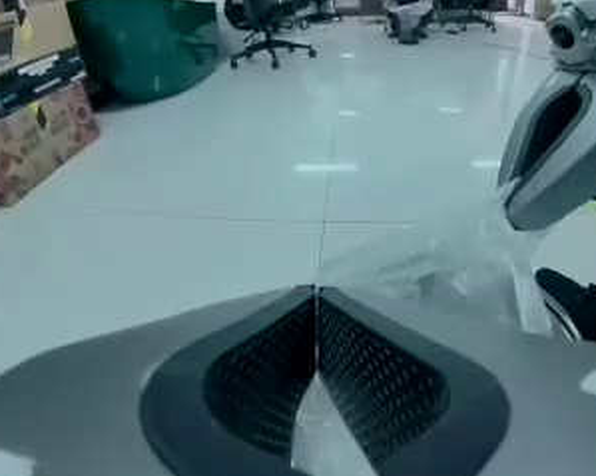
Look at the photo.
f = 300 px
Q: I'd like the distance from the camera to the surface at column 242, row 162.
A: about 1.01 meters
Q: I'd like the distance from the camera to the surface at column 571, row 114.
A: about 0.14 meters
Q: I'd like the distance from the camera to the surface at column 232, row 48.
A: about 2.15 meters
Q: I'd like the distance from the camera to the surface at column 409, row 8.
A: about 2.02 meters
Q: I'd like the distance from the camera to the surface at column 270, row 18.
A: about 1.69 meters
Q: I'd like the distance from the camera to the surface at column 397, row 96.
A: about 1.29 meters
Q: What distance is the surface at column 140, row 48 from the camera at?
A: about 1.36 meters
